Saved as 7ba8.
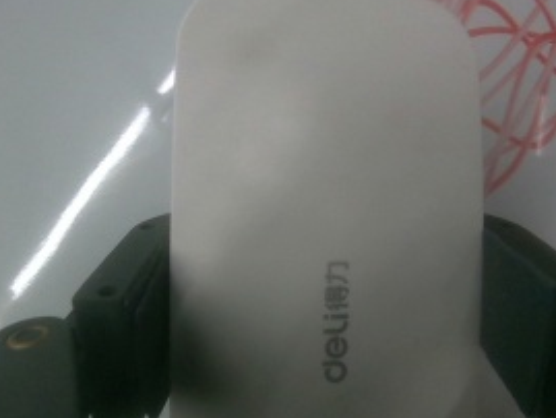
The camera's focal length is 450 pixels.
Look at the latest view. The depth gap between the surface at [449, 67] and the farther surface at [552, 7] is 1.2 inches.
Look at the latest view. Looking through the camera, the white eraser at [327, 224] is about 3.3 inches away.
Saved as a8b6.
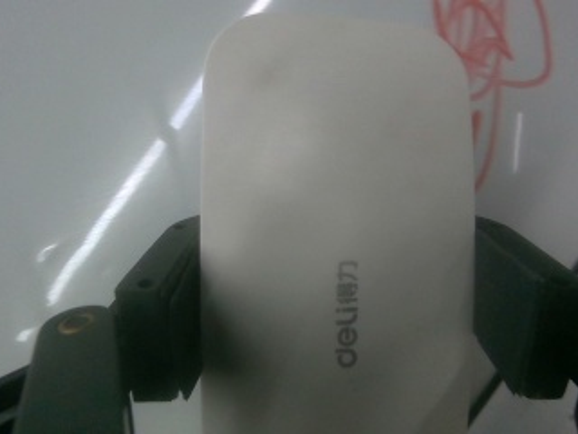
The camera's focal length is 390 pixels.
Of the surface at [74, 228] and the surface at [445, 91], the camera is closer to the surface at [445, 91].
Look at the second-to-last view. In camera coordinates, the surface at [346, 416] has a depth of 3.3 inches.
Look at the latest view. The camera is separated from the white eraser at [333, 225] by 3.3 inches.
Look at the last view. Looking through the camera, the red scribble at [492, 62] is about 4.6 inches away.
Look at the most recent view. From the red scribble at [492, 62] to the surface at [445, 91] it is 1.7 inches.
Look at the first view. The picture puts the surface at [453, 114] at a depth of 3.5 inches.
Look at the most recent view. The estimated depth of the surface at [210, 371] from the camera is 3.3 inches.
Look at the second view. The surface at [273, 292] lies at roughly 3.3 inches from the camera.
